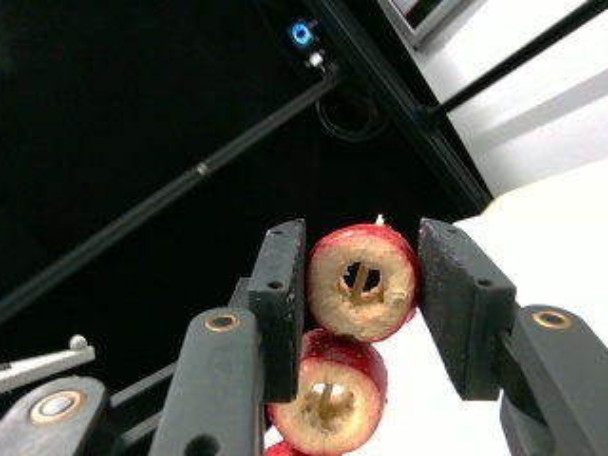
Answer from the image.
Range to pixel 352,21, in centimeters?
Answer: 145.2 cm or so.
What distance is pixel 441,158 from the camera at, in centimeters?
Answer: It's about 147.9 cm away.
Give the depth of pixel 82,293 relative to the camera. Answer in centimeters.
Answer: I'd estimate 115.8 cm.
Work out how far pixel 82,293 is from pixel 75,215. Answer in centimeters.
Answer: Estimated: 21.7 cm.
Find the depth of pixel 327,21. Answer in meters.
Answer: Somewhere near 1.457 m.
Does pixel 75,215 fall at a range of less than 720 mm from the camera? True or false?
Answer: False
